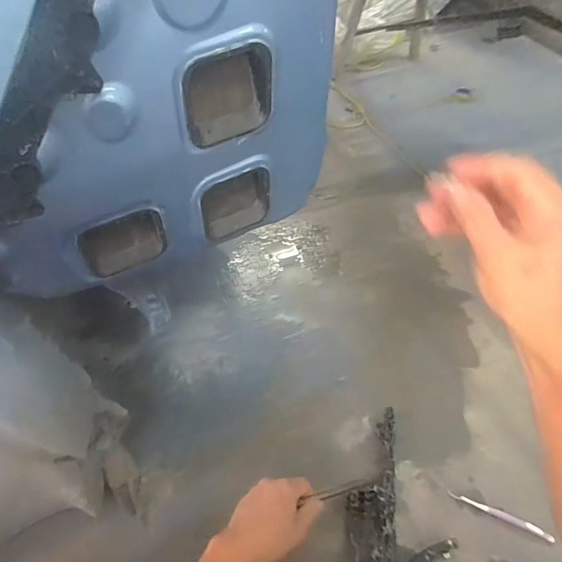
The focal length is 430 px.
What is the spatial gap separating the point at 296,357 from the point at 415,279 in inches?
15.28

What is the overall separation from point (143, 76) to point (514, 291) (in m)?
0.327

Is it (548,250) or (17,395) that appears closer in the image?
(548,250)

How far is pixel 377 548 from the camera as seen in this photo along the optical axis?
75.3cm

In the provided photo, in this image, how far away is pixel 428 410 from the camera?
102.4 cm

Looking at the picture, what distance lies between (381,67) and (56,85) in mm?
2336

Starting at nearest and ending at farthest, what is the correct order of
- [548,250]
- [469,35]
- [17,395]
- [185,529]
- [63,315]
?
[548,250] < [17,395] < [185,529] < [63,315] < [469,35]

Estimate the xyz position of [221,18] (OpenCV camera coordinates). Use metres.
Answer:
(-0.049, -0.210, 0.351)

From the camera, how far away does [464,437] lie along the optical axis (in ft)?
3.180

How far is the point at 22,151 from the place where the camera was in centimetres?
29.1

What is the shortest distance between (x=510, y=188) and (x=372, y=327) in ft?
2.833

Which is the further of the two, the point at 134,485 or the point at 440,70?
the point at 440,70

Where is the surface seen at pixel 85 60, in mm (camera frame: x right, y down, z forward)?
(-135, -151, 291)

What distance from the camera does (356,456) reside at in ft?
3.038

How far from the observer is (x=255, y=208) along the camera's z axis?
0.539 m

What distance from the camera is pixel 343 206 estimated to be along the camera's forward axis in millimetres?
1485

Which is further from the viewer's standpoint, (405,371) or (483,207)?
(405,371)

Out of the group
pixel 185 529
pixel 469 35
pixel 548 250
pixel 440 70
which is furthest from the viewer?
pixel 469 35

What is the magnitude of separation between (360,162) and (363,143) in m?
0.069

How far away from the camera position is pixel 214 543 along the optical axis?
0.436 metres

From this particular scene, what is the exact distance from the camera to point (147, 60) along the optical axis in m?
0.336

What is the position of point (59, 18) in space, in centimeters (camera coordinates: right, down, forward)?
(-14.0, -16.5, 26.6)

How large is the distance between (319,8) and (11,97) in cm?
29.9
